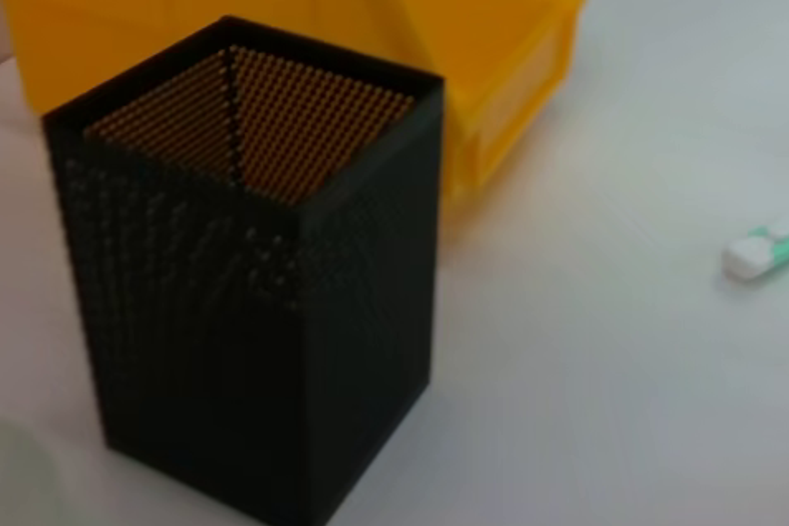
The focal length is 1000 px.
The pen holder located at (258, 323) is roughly 9.8 centimeters across.
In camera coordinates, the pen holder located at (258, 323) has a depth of 23.1 centimeters.
